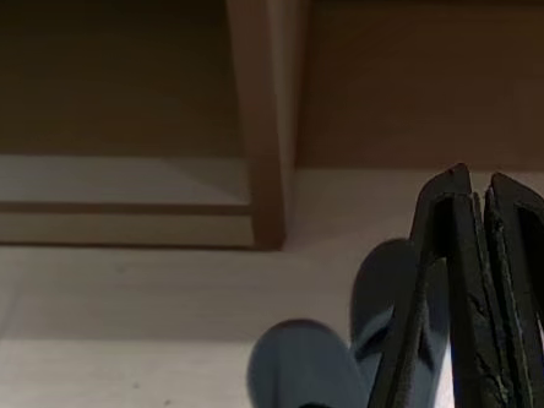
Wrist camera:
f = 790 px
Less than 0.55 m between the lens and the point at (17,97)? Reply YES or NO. NO.
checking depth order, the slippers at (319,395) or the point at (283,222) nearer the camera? slippers at (319,395)
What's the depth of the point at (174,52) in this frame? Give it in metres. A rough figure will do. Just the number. 1.08
